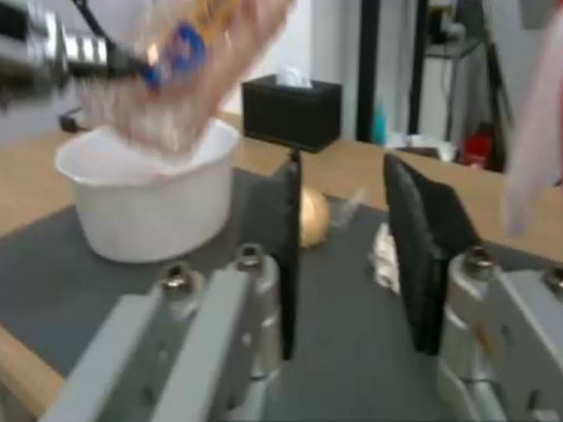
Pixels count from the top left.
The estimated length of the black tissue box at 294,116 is 236 millimeters.
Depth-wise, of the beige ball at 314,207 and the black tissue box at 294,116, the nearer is the beige ball.
